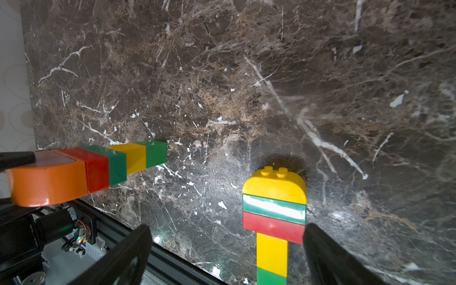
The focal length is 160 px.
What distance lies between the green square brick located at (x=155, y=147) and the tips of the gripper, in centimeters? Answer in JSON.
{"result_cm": 18.7}
